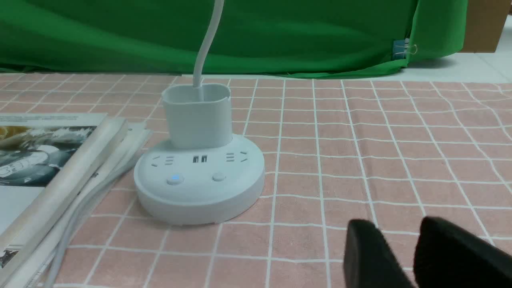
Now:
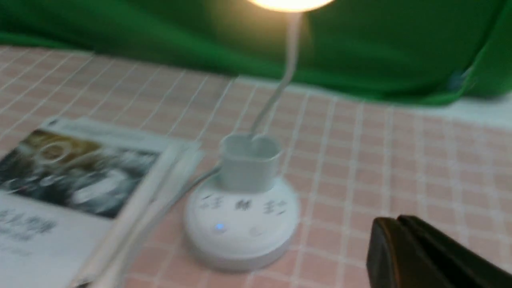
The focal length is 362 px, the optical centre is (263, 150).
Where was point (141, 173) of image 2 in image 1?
[75, 144]
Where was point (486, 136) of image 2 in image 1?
[439, 88]
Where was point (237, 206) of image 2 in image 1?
[193, 160]
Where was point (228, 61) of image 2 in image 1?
[172, 59]
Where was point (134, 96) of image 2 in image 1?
[70, 98]
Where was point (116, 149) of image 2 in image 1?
[45, 129]
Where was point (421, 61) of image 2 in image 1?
[362, 29]
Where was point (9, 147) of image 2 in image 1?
out of view
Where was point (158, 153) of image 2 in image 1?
[95, 126]
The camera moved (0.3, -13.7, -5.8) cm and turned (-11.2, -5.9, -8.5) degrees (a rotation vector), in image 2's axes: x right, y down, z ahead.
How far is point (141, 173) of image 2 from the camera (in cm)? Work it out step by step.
In image 1: (75, 144)
Lens distortion: small
Corrected for the turn = (75, 144) rotated by (11.2, 5.9, 8.5) degrees = (123, 49)
Parallax in y = 49 − 173 = -124 px
Pixels from centre = 49 − 150 = -101 px
Depth = (focal length × move down − pixels from centre × move ahead) / parallax = (362 × (-13.7) − (-101) × (-5.8)) / (-124) = (-4959.4 − 585.8) / (-124) = -5545.2 / (-124) = 44.7 cm
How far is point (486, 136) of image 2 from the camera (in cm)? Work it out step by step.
In image 1: (439, 88)
Lens distortion: small
Corrected for the turn = (439, 88) rotated by (11.2, 5.9, 8.5) degrees = (512, 39)
Parallax in y = 39 − 136 = -97 px
Pixels from centre = 39 − 150 = -111 px
Depth = (focal length × move down − pixels from centre × move ahead) / parallax = (362 × (-13.7) − (-111) × (-5.8)) / (-97) = (-4959.4 − 643.8) / (-97) = -5603.2 / (-97) = 57.8 cm
